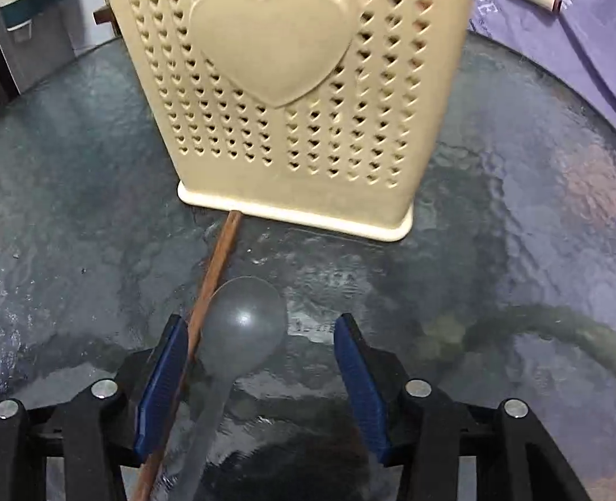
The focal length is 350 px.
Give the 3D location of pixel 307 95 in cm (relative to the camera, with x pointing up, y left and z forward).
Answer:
(5.9, -0.1, 12.4)

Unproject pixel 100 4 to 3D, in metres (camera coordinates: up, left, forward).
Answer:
(0.636, 0.514, 0.612)

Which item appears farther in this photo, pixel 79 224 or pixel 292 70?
pixel 79 224

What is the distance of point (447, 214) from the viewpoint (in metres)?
0.196

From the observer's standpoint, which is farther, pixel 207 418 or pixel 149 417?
pixel 207 418

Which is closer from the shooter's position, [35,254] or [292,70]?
[292,70]

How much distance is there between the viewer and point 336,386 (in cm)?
13.9

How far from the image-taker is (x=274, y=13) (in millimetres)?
96

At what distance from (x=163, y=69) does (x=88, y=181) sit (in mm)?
134

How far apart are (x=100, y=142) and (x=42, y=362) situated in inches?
7.27

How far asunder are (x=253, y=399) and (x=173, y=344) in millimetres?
52

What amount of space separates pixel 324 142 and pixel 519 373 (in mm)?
144

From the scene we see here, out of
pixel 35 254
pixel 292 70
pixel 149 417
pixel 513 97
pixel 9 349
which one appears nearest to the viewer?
pixel 149 417

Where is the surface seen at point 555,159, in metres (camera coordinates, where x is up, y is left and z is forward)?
(0.071, -0.214, 0.235)

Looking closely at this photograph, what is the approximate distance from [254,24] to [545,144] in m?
0.275

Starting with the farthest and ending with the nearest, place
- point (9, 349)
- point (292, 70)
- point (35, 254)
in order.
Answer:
point (35, 254), point (9, 349), point (292, 70)

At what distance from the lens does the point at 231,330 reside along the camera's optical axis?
153 mm

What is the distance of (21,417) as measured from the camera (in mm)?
54

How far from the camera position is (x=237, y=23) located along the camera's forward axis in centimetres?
10.1

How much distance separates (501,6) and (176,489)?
31.97 inches

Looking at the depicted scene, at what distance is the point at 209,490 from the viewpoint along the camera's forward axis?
0.110m

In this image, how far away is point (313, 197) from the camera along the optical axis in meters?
0.172

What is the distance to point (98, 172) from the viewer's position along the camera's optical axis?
0.709 ft
